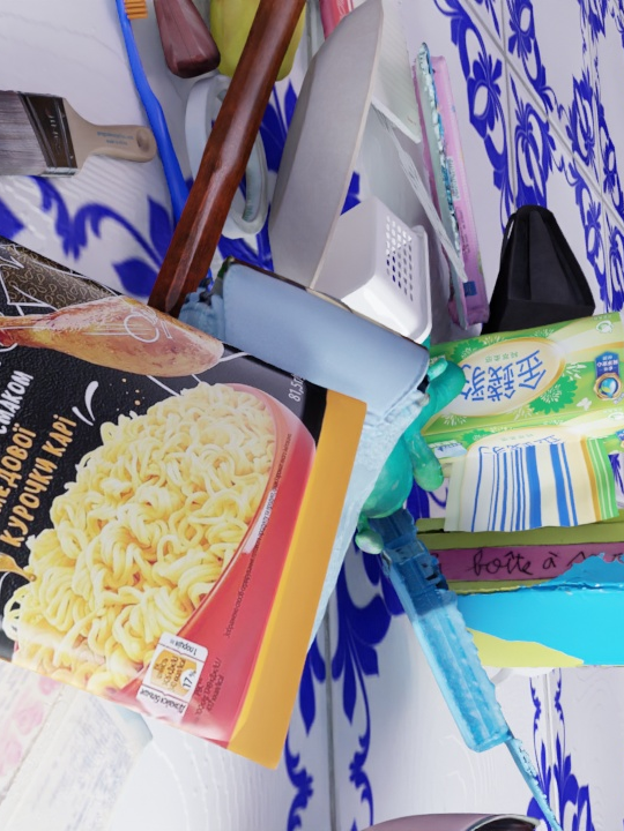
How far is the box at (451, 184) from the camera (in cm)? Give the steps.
Edges: (424, 43), (473, 324)
Actual span across the line of sight ≈ 23.9 cm
Span in pixels = sqrt((473 - 424)^2 + (324 - 43)^2) = 285 px
Focal length ≈ 1060 px
Distance = focal length * actual span / span in pixels = 1060 * 23.9 / 285 = 88.9 cm
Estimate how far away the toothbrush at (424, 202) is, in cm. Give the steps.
Edges: (375, 100), (462, 282)
Actual span across the line of sight ≈ 16.0 cm
Span in pixels = sqrt((462 - 375)^2 + (282 - 100)^2) = 202 px
Distance = focal length * actual span / span in pixels = 1060 * 16.0 / 202 = 84.0 cm
